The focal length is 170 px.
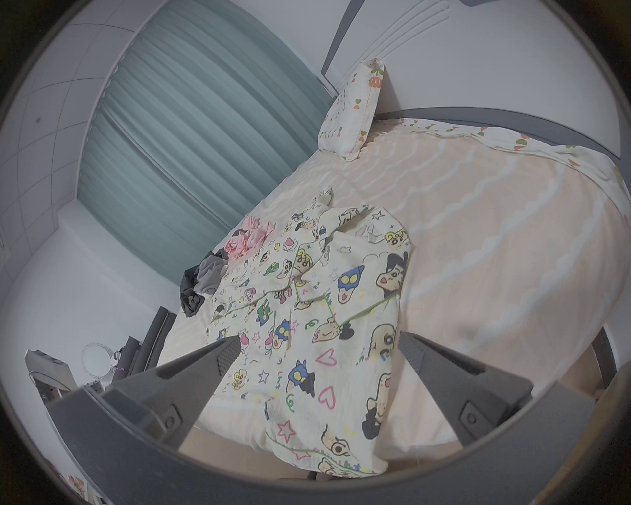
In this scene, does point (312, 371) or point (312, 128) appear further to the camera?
point (312, 128)

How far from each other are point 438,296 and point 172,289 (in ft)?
10.685

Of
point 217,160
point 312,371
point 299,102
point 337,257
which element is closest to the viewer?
point 312,371

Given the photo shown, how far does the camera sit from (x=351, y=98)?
50.0 cm

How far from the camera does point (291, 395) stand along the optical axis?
17.9cm

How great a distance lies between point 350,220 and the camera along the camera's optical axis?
313 millimetres

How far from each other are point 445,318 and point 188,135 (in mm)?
2067

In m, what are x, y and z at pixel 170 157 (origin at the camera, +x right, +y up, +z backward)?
(-1.471, 0.969, -1.257)

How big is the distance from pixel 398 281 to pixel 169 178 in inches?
86.72

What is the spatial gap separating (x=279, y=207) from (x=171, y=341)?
3.533ft

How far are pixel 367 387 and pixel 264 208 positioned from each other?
1039 mm

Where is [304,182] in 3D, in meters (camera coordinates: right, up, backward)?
(-0.046, 0.314, -0.731)

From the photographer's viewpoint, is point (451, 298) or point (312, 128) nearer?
point (451, 298)

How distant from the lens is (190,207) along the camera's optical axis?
1.613 meters

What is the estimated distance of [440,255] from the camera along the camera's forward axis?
172mm

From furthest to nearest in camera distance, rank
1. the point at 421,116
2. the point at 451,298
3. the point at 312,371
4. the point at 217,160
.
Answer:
the point at 217,160 > the point at 421,116 > the point at 312,371 > the point at 451,298

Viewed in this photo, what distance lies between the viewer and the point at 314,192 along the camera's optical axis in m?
0.587

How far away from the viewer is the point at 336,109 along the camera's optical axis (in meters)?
0.788

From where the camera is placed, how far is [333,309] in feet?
0.717

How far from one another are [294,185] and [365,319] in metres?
0.819

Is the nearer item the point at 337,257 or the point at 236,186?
the point at 337,257

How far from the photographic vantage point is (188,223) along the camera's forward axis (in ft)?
5.657

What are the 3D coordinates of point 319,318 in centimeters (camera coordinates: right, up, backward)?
(0.6, -9.1, -22.8)
